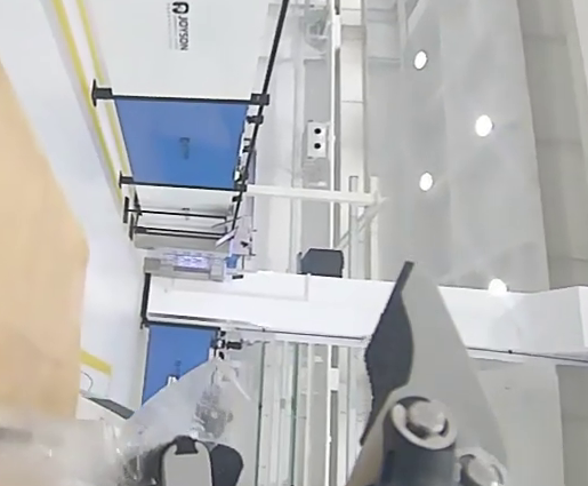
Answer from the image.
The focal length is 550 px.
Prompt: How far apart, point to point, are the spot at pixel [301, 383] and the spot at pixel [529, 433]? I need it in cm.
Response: It's about 273.0 cm.

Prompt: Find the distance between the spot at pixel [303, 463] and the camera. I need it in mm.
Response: Somewhere near 7441 mm.

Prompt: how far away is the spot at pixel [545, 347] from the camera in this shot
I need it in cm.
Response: Maybe 535.6 cm.

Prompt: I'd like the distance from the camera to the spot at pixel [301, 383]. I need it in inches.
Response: Its depth is about 300.3 in.

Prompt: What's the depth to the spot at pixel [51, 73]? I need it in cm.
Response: Somewhere near 263.1 cm.

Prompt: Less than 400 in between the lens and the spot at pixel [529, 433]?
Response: yep

